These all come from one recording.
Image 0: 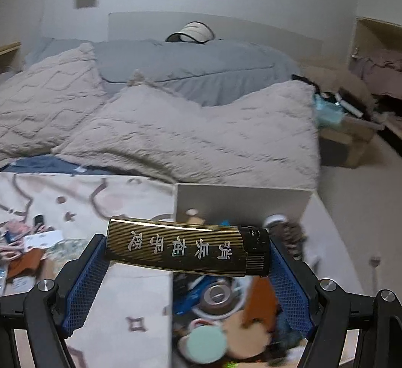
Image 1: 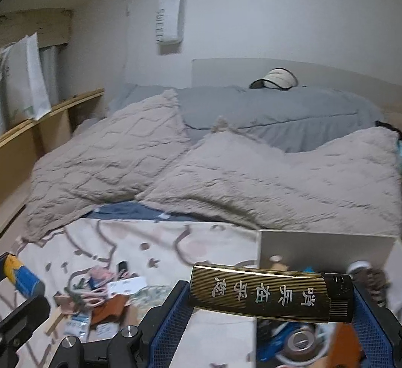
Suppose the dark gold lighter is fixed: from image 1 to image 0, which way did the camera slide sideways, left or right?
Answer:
Right.
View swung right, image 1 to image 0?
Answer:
Yes.
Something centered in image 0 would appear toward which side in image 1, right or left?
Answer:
Right.
